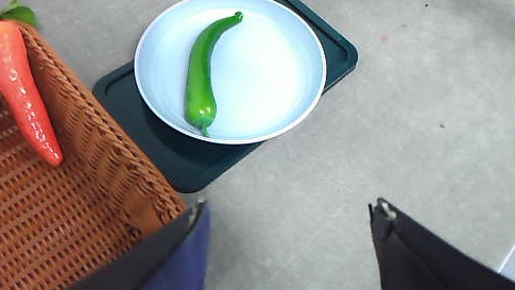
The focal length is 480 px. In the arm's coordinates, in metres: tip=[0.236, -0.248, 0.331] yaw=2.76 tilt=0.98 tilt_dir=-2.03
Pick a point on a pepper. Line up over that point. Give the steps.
Pepper: at (201, 71)
Where the gripper would land: below the picture
Gap right in the picture ≈ -0.069 m
Gap up in the picture ≈ 0.287 m
Picture right, in the arm's axes = (cos(yaw), sin(yaw)) = (cos(2.76), sin(2.76)) = (-0.928, 0.372)
Picture up, in the arm's axes = (-sin(yaw), cos(yaw)) = (-0.372, -0.928)
Move = gap right * picture right + gap up * picture up = -0.069 * (-0.928, 0.372) + 0.287 * (-0.372, -0.928) = (-0.043, -0.292) m
New position = tip + move = (0.236, -0.248) + (-0.043, -0.292) = (0.193, -0.540) m
Distance to move = sqrt((-0.043)^2 + (-0.292)^2) = 0.295 m
Lined up to begin with (within 0.02 m)? 0.295 >= 0.02, so no
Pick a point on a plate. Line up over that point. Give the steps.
Plate: at (290, 65)
Where the gripper would land: below the picture
Gap right in the picture ≈ 0.028 m
Gap up in the picture ≈ 0.323 m
Picture right, in the arm's axes = (cos(yaw), sin(yaw)) = (cos(2.76), sin(2.76)) = (-0.928, 0.372)
Picture up, in the arm's axes = (-sin(yaw), cos(yaw)) = (-0.372, -0.928)
Move = gap right * picture right + gap up * picture up = 0.028 * (-0.928, 0.372) + 0.323 * (-0.372, -0.928) = (-0.146, -0.289) m
New position = tip + move = (0.236, -0.248) + (-0.146, -0.289) = (0.090, -0.537) m
Distance to move = sqrt((-0.146)^2 + (-0.289)^2) = 0.324 m
Lined up to begin with (within 0.02 m)? 0.324 >= 0.02, so no
